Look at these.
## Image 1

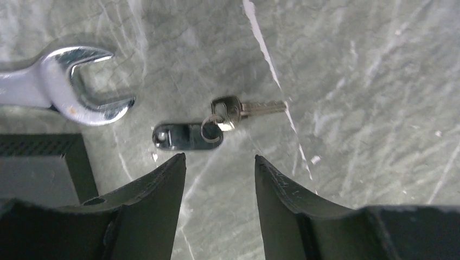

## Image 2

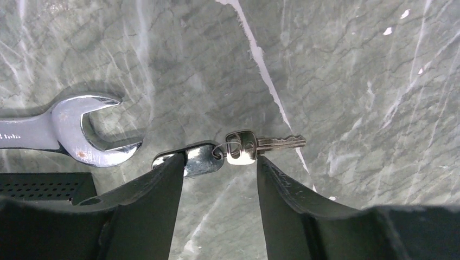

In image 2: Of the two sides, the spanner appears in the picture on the left.
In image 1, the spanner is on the left.
